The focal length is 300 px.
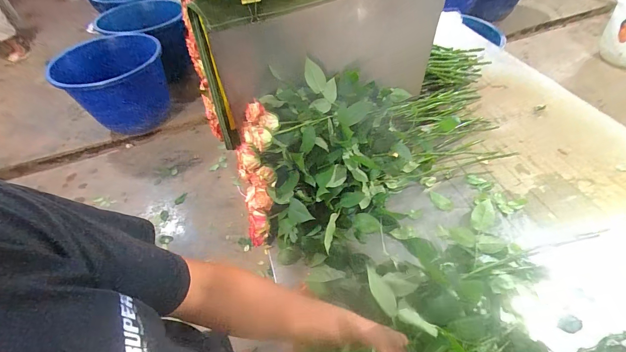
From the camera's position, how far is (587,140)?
0.780 meters

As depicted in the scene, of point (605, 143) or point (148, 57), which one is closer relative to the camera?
point (605, 143)

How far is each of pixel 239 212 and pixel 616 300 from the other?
55.53 inches

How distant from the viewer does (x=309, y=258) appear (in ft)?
2.001

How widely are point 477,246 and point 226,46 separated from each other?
63.0cm

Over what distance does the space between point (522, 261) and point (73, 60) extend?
7.603 ft

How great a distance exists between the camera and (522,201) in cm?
66.8

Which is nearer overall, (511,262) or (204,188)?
(511,262)

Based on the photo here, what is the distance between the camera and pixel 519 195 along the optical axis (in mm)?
679

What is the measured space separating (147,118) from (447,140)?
194.5 cm

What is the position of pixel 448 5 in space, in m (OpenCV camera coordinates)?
(0.933, -1.175, 2.095)

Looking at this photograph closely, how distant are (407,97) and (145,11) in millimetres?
2400

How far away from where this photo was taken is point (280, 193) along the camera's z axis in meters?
0.596

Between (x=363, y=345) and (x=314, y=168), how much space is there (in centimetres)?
32.7

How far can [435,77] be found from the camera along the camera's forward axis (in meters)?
0.946

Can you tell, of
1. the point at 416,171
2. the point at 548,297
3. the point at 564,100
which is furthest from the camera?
the point at 564,100

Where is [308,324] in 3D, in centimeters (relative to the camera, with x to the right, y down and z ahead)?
(-0.6, 19.5, 39.9)

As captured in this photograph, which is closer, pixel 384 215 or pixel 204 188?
pixel 384 215

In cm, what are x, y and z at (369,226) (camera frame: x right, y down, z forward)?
(11.3, 10.1, 61.0)

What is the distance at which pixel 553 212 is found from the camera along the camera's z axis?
64.9 cm

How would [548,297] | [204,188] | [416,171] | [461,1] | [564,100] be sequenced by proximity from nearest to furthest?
[548,297], [416,171], [564,100], [204,188], [461,1]

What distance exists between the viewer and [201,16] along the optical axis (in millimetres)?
500

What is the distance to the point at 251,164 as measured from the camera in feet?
1.911
